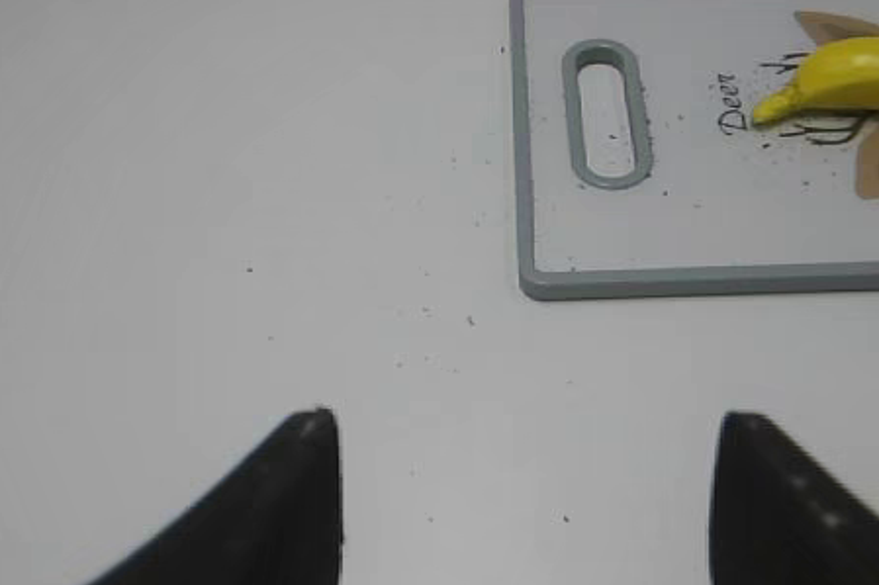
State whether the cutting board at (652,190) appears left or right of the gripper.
In this image, the cutting board at (652,190) sits on the gripper's right.
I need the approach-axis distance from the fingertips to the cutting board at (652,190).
The forward distance from the fingertips along the gripper's axis to the cutting board at (652,190) is 33.2 centimeters.
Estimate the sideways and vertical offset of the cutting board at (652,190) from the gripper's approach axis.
The sideways and vertical offset from the gripper's axis to the cutting board at (652,190) is 6.4 centimeters right and 7.0 centimeters down.
